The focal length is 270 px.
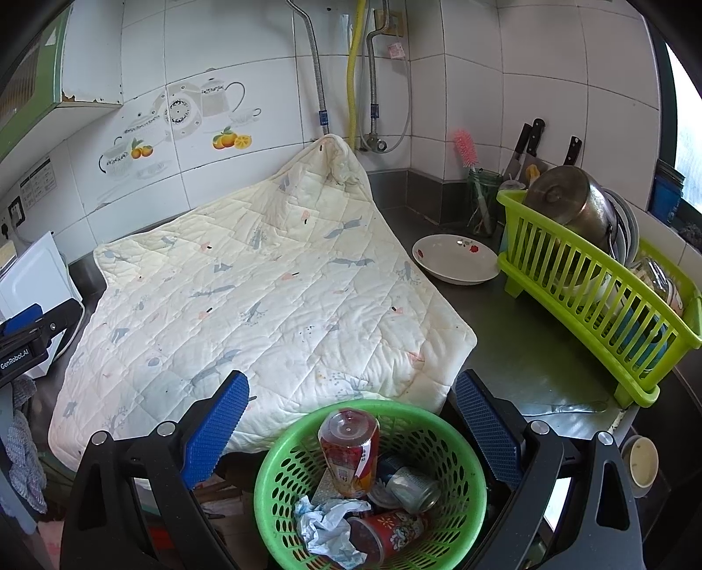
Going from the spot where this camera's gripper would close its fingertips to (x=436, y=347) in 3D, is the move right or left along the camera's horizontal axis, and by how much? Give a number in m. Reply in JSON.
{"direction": "right", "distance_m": 0.115}

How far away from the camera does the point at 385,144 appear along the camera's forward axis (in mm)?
610

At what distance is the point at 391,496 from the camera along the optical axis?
1.062 ft

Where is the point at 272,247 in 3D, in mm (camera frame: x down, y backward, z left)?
(-119, -599, 180)

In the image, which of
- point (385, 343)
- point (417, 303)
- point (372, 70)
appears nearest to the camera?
point (385, 343)

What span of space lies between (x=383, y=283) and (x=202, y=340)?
12.74 inches

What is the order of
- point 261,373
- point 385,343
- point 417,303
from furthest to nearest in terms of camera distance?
point 417,303 → point 385,343 → point 261,373

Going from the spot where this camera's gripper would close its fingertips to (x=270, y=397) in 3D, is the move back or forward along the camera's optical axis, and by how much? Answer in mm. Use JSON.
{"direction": "forward", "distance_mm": 183}

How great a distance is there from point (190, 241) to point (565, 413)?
33.21 inches

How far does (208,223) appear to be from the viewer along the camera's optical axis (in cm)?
60.3

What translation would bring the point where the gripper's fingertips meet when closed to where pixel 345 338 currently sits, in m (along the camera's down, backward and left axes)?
(0.020, -0.249, 0.007)

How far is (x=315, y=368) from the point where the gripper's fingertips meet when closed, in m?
0.227

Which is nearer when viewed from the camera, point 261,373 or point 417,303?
point 261,373

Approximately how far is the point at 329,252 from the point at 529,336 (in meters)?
0.423

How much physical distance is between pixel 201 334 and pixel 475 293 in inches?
19.23

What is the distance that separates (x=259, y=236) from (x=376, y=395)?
1.496 feet

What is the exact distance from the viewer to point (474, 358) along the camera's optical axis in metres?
0.348

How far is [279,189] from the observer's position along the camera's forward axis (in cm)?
59.1

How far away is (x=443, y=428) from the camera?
0.992 feet

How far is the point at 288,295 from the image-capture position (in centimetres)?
46.7

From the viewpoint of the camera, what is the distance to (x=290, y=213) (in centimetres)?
57.5

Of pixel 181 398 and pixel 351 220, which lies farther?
pixel 351 220

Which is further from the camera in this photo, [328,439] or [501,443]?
[328,439]

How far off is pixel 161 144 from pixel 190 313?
43.9 cm

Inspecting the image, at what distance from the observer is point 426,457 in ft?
1.140

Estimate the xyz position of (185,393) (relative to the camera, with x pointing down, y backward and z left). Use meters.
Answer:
(0.134, -0.309, 0.230)

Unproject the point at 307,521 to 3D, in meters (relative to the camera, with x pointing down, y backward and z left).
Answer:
(0.294, -0.260, 0.056)
